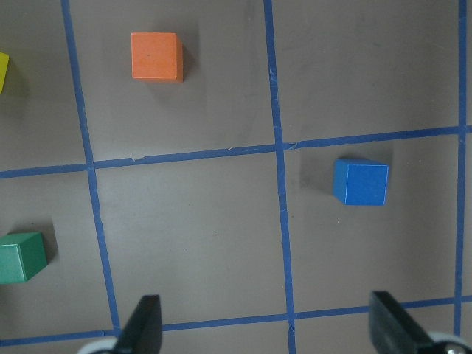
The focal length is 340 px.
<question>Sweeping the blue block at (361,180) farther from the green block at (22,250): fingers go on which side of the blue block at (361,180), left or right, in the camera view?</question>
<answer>left</answer>
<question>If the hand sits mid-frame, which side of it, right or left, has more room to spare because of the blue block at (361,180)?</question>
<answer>left</answer>
